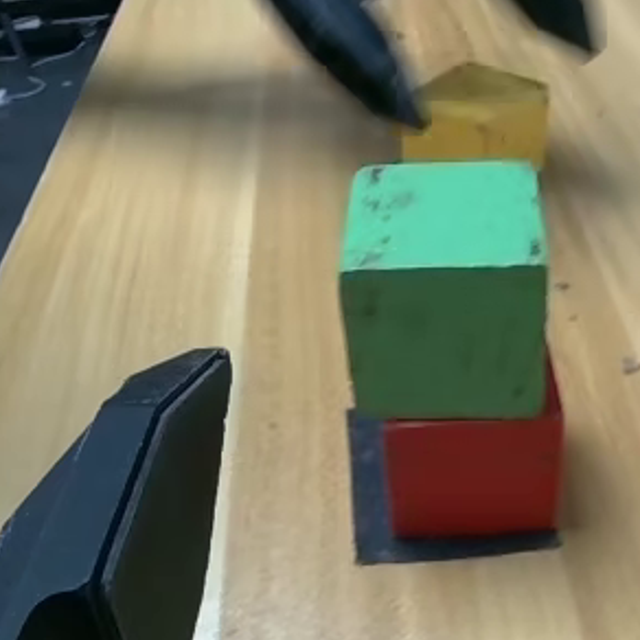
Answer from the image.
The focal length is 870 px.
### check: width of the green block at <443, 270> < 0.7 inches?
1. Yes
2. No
2. No

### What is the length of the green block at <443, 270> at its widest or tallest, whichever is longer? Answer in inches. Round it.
2 inches

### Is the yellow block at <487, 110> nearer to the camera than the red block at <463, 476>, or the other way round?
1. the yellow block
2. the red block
2. the red block

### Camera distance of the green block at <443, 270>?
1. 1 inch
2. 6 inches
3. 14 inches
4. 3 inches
2. 6 inches

